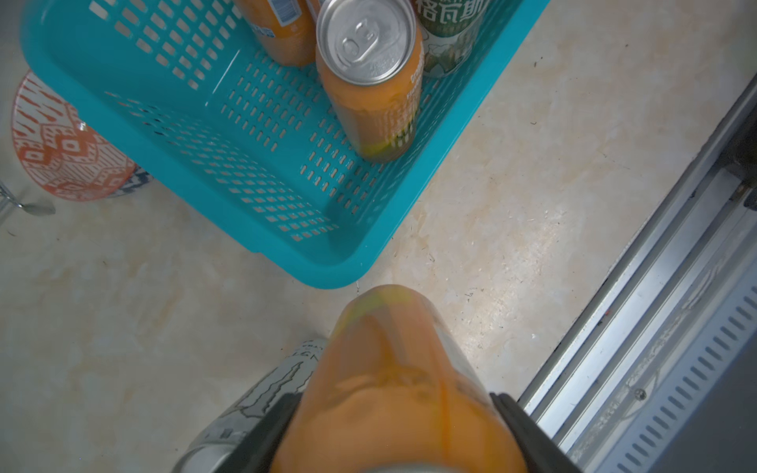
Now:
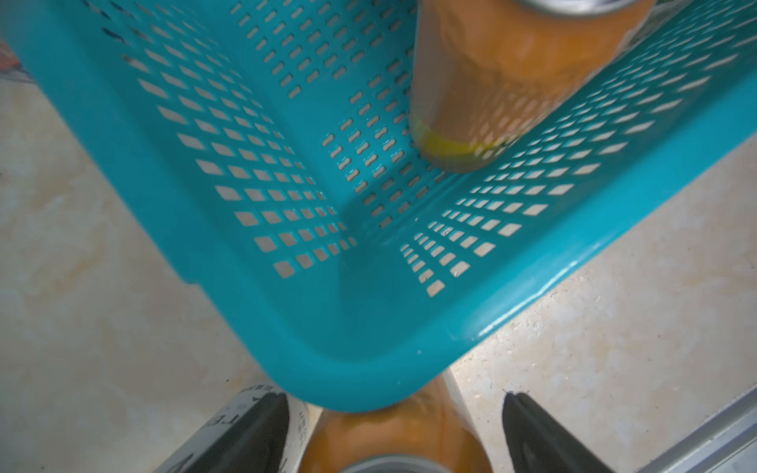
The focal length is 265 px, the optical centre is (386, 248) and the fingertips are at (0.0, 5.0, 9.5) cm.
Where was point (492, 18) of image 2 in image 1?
[350, 92]
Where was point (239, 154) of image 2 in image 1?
[255, 191]
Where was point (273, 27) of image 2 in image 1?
[249, 112]
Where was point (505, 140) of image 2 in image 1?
[402, 130]
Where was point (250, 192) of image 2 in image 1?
[268, 207]
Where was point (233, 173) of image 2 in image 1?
[256, 200]
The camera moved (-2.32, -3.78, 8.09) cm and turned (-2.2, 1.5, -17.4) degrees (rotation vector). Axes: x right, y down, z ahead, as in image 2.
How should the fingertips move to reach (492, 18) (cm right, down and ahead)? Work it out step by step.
In image 1: (350, 92)
Lens distortion: small
Without the rotation = (350, 92) rotated by (2.2, -1.5, 17.4) degrees = (393, 73)
Shift in x = 393 - 492 = -99 px
Pixels from centre = 393 - 386 = 7 px
Depth = (focal length · move right - pixels from centre · move ahead) / shift = (265 · (-2.32) - 7 · 8.09) / (-99) = (-614.8 - 56.63) / (-99) = -671.43 / (-99) = 6.8 cm
Right of the camera ≈ 2.7 cm
Down from the camera ≈ -5.5 cm
From the fingertips = (right, down, depth) - fingertips = (2.7, -5.5, 6.8) - (0.0, 5.0, 9.5) = (2.7, -10.5, -2.7) cm
Between the fingers? no
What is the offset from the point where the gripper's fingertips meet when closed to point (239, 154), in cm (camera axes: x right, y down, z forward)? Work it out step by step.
In image 1: (255, 191)
Lens distortion: small
Without the rotation = (255, 191) rotated by (2.2, -1.5, 17.4) degrees = (270, 141)
Shift in x = 270 - 239 = 31 px
Pixels from centre = 270 - 386 = -116 px
Depth = (focal length · move right - pixels from centre · move ahead) / shift = (265 · (-2.32) - (-116) · 8.09) / 31 = (-614.8 - (-938.44)) / 31 = 323.64 / 31 = 10.4 cm
Right of the camera ≈ -5.8 cm
Down from the camera ≈ -3.5 cm
From the fingertips = (right, down, depth) - fingertips = (-5.8, -3.5, 10.4) - (0.0, 5.0, 9.5) = (-5.8, -8.5, 0.9) cm
Between the fingers? no
